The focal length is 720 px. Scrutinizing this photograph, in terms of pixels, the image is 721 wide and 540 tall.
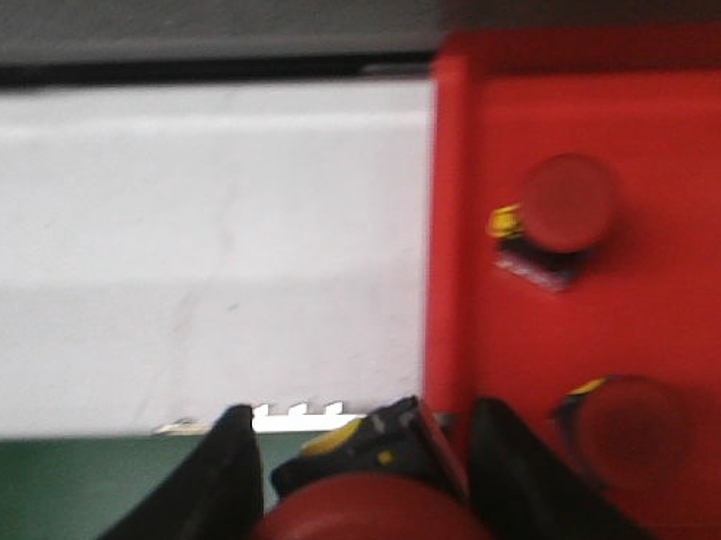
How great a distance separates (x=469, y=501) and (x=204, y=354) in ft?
0.834

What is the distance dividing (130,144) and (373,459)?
0.314 m

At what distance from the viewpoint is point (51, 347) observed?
14.01 inches

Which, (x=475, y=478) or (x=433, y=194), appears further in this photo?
(x=433, y=194)

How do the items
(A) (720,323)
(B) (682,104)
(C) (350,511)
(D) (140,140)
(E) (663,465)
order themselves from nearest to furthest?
(C) (350,511), (E) (663,465), (A) (720,323), (B) (682,104), (D) (140,140)

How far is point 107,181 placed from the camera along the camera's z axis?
0.375 metres

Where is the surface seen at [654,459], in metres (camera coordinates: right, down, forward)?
(0.099, 0.063, 0.243)

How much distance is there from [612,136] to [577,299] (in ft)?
0.274

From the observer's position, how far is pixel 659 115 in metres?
0.349

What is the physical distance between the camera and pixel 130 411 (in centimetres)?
34.4

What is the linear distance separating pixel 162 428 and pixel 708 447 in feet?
0.801

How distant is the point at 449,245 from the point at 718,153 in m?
0.140

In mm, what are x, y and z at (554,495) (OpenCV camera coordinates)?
(22, 26, 84)

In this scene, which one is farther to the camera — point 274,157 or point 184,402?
point 274,157

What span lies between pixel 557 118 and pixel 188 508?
314 millimetres

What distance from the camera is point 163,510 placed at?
0.083 m

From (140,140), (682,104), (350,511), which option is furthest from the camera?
(140,140)

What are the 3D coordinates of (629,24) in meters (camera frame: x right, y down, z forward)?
(0.114, -0.104, 0.303)

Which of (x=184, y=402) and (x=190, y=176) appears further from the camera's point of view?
(x=190, y=176)

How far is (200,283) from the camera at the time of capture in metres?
0.357

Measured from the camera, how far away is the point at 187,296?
35.6 cm

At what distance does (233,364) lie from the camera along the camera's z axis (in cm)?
34.5

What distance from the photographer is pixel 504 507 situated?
0.092 m
